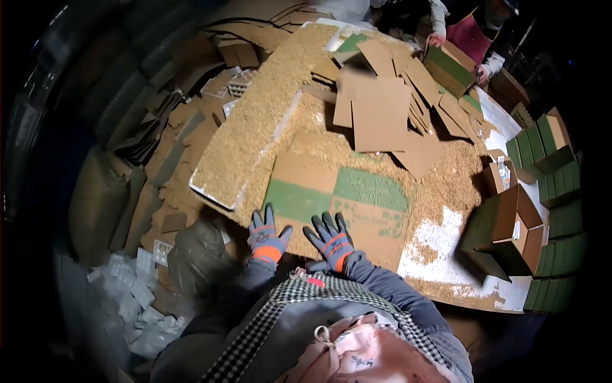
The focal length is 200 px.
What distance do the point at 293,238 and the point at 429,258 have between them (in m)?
0.465

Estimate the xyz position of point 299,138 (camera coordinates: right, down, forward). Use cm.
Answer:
(0.6, -14.5, 60.5)

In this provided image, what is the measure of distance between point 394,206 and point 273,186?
0.360 meters

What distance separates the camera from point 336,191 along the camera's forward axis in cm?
54.5

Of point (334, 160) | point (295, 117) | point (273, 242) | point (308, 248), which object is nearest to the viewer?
point (273, 242)

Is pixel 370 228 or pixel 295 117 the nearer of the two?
pixel 370 228

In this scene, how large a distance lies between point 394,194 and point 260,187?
1.293 feet

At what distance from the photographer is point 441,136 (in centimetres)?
60.7

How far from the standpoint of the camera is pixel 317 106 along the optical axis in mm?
664

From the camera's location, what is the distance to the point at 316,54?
0.660 meters

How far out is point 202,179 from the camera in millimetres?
549

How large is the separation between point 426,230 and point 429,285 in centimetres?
19.1

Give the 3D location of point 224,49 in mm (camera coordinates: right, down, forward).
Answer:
(-645, -1194, 1327)

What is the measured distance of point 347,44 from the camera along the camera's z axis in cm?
65.7

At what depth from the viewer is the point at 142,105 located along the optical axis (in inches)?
47.65

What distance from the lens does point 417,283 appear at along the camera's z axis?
48.2 cm

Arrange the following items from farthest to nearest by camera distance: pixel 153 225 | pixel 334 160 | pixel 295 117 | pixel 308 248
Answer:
pixel 153 225, pixel 295 117, pixel 334 160, pixel 308 248

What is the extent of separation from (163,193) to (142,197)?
7.67 inches

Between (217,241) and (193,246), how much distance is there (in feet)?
0.569

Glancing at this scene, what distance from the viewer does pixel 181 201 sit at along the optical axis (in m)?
1.344

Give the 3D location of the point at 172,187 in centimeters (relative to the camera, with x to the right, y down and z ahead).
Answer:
(-100.4, 1.8, 134.8)

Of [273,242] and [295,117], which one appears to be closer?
[273,242]

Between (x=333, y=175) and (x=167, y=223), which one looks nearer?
(x=333, y=175)
